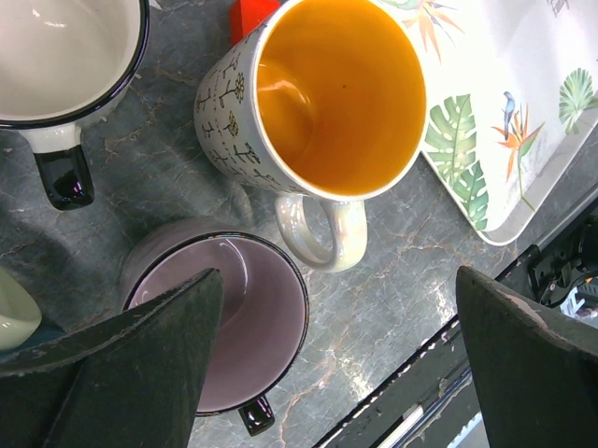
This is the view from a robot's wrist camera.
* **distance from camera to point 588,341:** 7.4 centimetres
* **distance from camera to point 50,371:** 6.6 centimetres
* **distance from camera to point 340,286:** 31.9 centimetres
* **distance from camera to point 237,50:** 17.6 centimetres
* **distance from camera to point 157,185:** 25.5 centimetres
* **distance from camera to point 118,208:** 24.8 centimetres
